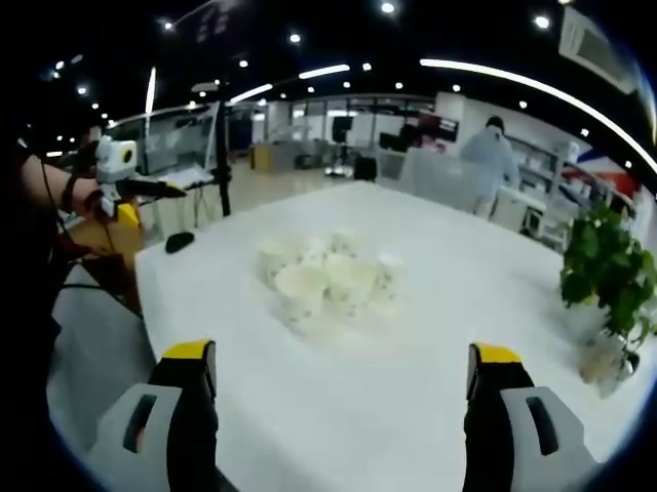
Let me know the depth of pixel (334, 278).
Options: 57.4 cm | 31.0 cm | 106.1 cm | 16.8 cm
31.0 cm

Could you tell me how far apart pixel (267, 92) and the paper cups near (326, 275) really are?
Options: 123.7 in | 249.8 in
249.8 in

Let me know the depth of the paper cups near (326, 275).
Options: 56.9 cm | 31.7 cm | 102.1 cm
31.7 cm

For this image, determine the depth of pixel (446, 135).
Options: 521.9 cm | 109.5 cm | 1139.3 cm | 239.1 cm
239.1 cm

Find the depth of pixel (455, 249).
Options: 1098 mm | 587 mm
587 mm

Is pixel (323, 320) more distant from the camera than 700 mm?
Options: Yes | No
No

